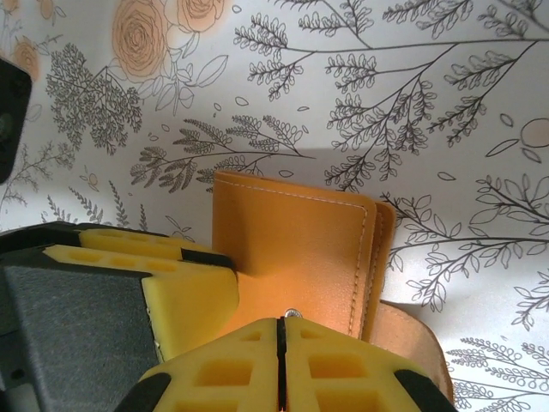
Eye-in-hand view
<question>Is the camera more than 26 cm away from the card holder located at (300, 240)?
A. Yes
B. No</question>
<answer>B. No</answer>
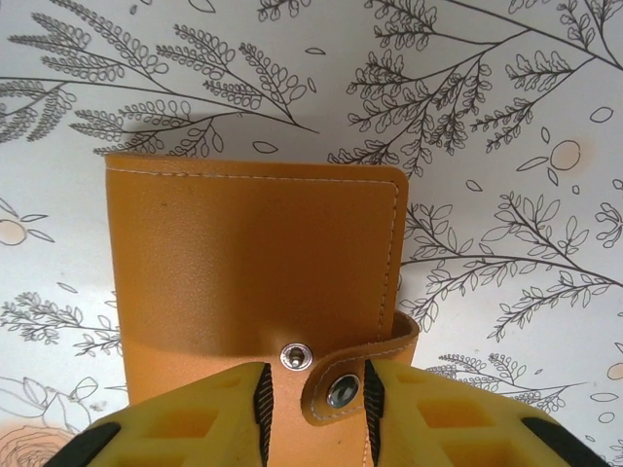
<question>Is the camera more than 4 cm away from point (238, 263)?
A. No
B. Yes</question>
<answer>B. Yes</answer>
